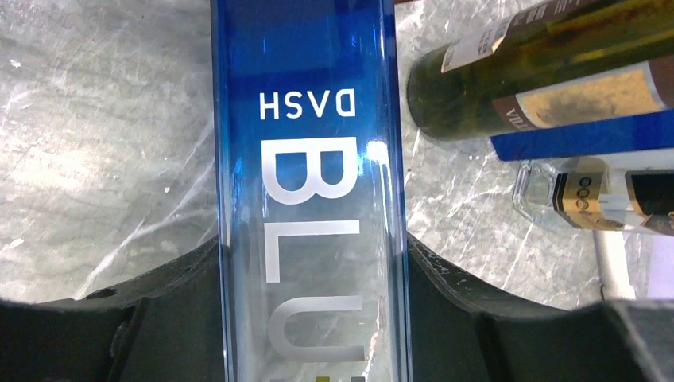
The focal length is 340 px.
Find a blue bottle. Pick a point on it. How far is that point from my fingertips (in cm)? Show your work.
Where the fingertips would meet: at (321, 233), depth ≈ 14.9 cm
Blue bottle: at (305, 71), depth ≈ 10.6 cm
Forward = object depth − fingertip depth = 10.6 − 14.9 = -4.3 cm
Right of the fingertips ≈ -0.3 cm
Down from the fingertips ≈ -5.5 cm
Total distance = √(forward² + right² + down²) = √((-4.3)² + (-0.3)² + (-5.5)²) = 7.0 cm
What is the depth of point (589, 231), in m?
0.46
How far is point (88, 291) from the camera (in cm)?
15.7
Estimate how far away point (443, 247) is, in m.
0.29
